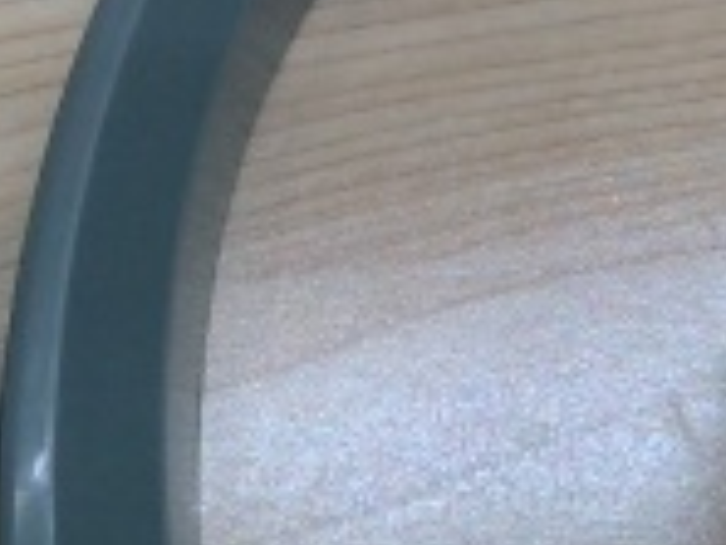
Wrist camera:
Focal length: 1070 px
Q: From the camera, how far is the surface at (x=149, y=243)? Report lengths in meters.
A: 0.086 meters
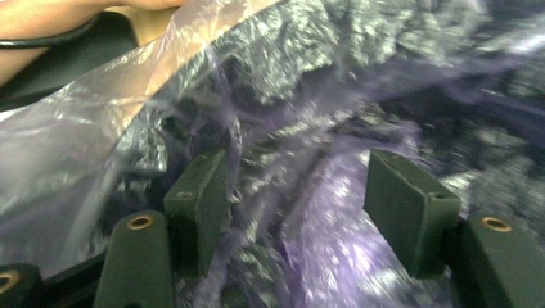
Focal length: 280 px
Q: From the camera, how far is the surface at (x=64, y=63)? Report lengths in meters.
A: 0.341 meters
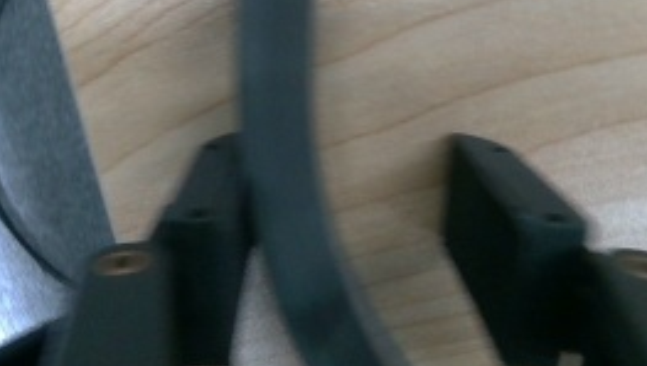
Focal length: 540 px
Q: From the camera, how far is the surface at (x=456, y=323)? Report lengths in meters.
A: 0.121 meters
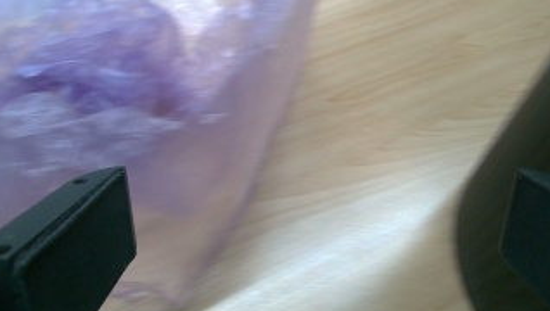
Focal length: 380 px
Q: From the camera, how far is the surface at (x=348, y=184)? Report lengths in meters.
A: 0.246 meters
